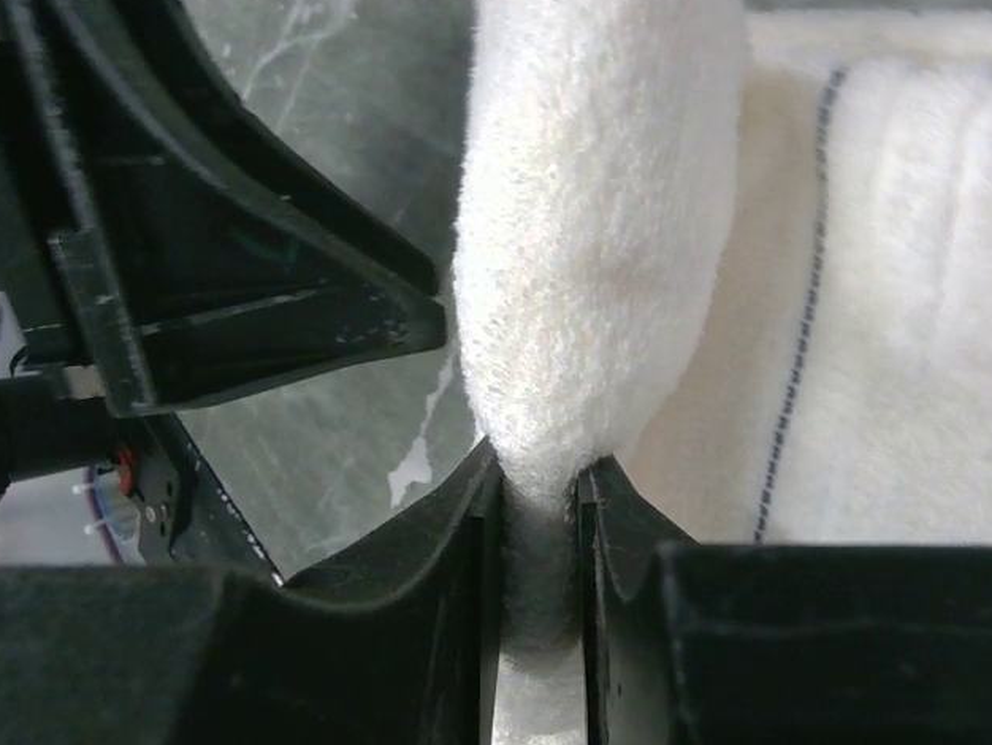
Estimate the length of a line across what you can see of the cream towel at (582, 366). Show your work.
Actual size: about 3.9 cm
Endpoints: (461, 355), (680, 375)
Apparent size = sqrt((680 - 461)^2 + (375 - 355)^2) = 220 px
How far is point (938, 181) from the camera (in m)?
0.143
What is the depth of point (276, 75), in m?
0.289
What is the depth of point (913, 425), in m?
0.153
